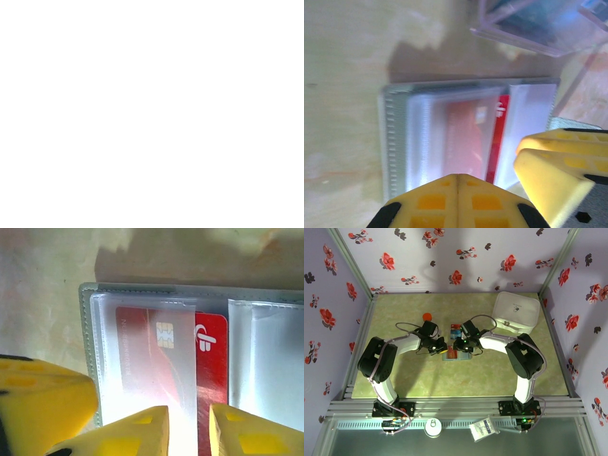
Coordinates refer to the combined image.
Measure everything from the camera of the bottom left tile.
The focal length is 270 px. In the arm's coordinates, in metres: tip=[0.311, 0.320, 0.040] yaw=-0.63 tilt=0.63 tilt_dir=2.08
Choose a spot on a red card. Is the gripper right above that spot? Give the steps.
Red card: at (211, 353)
Going straight down, the gripper lands at: (215, 394)
Error right in the picture ≈ -0.002 m
Error up in the picture ≈ 0.017 m
Picture right, in the arm's axes = (cos(yaw), sin(yaw)) = (cos(-0.63), sin(-0.63)) = (0.808, -0.589)
Picture up, in the arm's axes = (-sin(yaw), cos(yaw)) = (0.589, 0.808)
Move = error right × picture right + error up × picture up = -0.002 × (0.808, -0.589) + 0.017 × (0.589, 0.808) = (0.008, 0.015) m
Goal = tip + move = (0.311, 0.320) + (0.008, 0.015) = (0.319, 0.335) m
Length of the move = √(0.008² + 0.015²) = 0.017 m
Lined up (within 0.02 m)? 0.017 < 0.02, so yes
